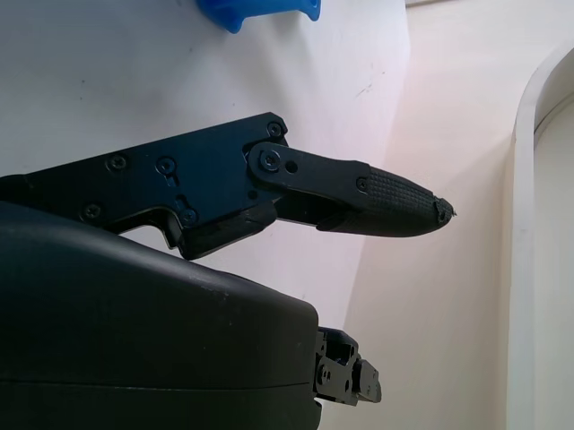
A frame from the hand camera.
Q: Report the depth value at the spot at pixel (219,218). Roughly is fine.
A: 0.08 m.
Q: Please report the distance between the lens and the spot at pixel (93,115). Roughly is fine.
A: 0.17 m.
Q: Tell me the distance between the camera and the spot at pixel (168,81). Roughly is fine.
A: 0.20 m.
Q: Depth to the spot at pixel (21,120), please. Roughly is fine.
A: 0.14 m.
Q: What's the depth of the spot at pixel (310,96) in this frame? Roughly is fine.
A: 0.33 m.
Q: Give me the range from the camera to the spot at pixel (90,83). Roughly is fine.
A: 0.17 m.
Q: Along the viewing direction, how far away is the spot at pixel (85,152)? Roughly is fine.
A: 0.17 m.
